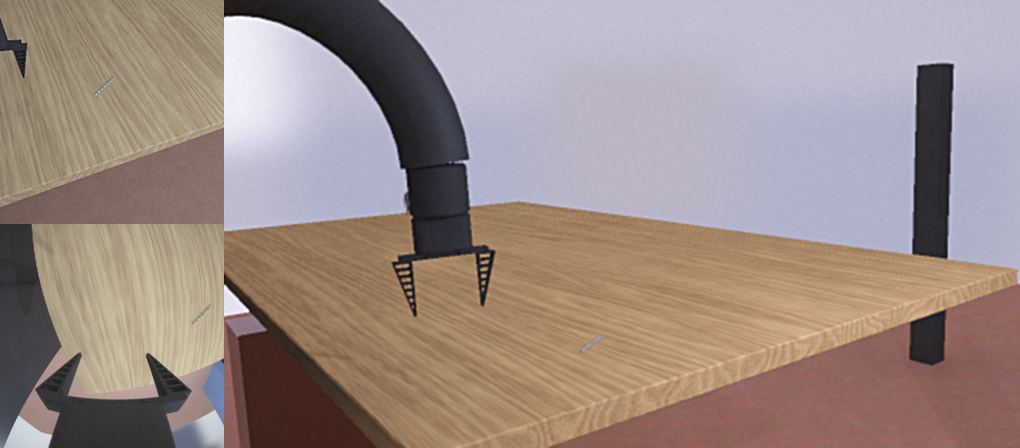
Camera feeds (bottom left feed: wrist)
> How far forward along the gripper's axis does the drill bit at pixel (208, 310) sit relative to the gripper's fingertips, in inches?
3.0 inches
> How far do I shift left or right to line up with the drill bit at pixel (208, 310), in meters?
right by 0.188 meters
